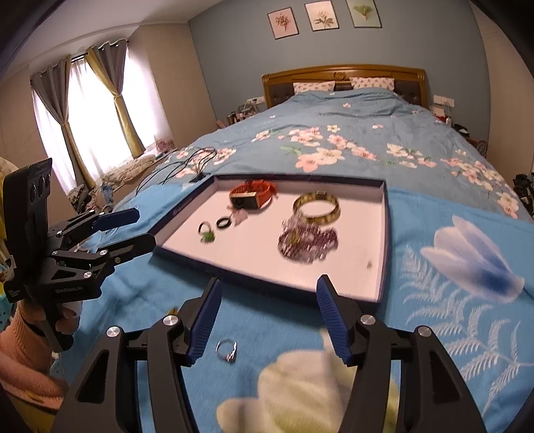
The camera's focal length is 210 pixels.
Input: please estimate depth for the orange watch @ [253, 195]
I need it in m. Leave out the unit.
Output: 0.284
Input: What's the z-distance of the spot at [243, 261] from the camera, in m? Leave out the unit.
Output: 0.226
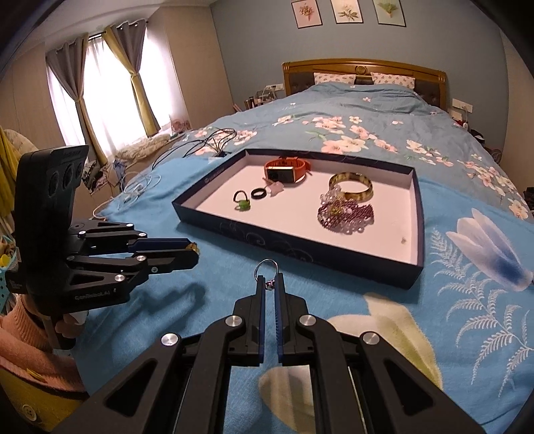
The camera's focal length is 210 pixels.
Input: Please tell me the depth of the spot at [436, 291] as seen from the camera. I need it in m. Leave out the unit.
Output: 0.131
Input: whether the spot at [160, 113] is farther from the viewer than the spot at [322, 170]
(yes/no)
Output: Yes
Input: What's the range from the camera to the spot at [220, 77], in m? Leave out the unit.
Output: 2.206
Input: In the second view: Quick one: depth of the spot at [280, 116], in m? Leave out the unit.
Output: 0.927
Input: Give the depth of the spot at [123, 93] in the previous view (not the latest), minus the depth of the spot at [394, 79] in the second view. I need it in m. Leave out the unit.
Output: 0.422
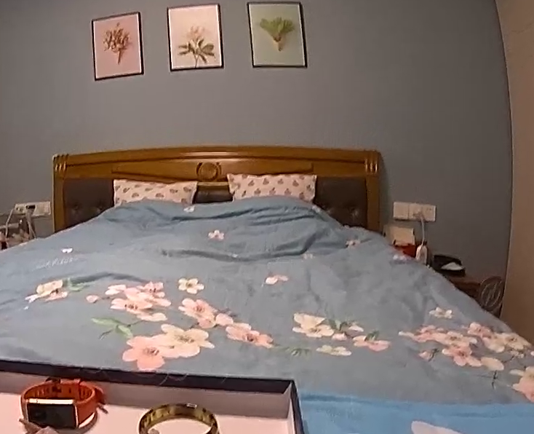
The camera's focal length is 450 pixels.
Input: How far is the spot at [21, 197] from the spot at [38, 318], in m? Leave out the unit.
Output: 2.135
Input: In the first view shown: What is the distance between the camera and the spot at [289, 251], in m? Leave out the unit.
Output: 0.216
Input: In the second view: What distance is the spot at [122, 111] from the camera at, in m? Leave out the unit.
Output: 1.656
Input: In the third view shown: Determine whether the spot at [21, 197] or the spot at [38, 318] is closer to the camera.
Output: spot at [38, 318]
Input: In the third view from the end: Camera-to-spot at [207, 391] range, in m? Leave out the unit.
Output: 0.121
